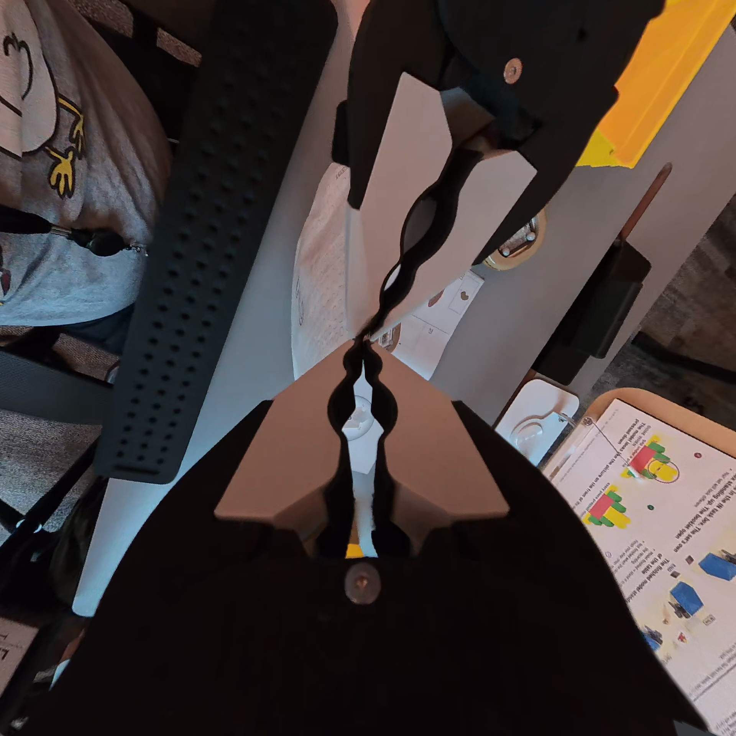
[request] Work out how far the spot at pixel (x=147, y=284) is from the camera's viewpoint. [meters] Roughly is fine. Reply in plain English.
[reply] The spot at pixel (x=147, y=284) sits 0.35 m from the camera.
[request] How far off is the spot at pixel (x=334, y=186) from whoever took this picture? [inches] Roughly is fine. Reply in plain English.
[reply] The range from the camera to the spot at pixel (x=334, y=186) is 13 in.
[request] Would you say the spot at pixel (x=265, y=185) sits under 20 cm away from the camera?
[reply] No
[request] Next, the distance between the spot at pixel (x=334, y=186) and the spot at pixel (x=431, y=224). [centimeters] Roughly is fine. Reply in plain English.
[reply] As the crow flies, the spot at pixel (x=334, y=186) to the spot at pixel (x=431, y=224) is 25 cm.
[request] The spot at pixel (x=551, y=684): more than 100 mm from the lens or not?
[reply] No
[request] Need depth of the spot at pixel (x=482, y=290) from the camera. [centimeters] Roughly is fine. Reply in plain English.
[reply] The camera is separated from the spot at pixel (x=482, y=290) by 48 cm.
